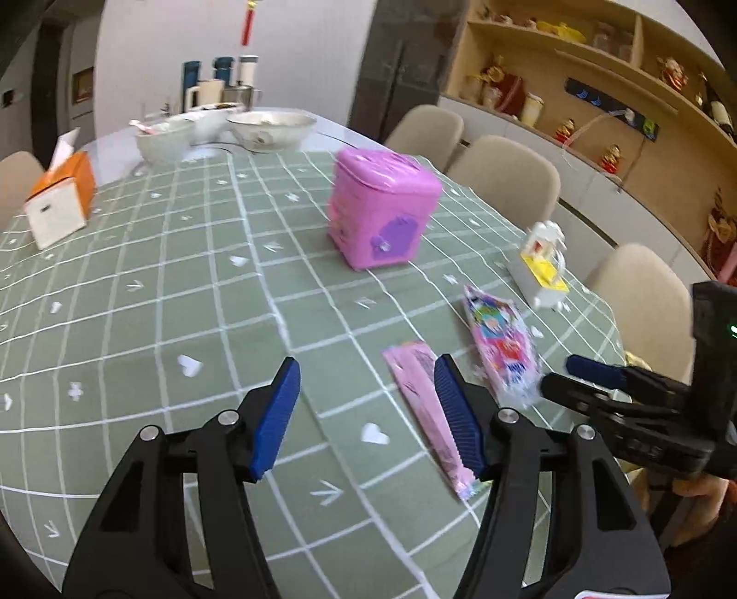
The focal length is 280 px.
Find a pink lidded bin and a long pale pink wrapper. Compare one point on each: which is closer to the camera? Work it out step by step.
Pink lidded bin: at (379, 212), depth ≈ 21.1 cm
Long pale pink wrapper: at (425, 409), depth ≈ 17.0 cm
Compare the depths: 17.0 < 21.1
Closer: long pale pink wrapper
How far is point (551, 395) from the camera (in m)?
0.151
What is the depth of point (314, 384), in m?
0.168
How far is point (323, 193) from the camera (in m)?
0.362
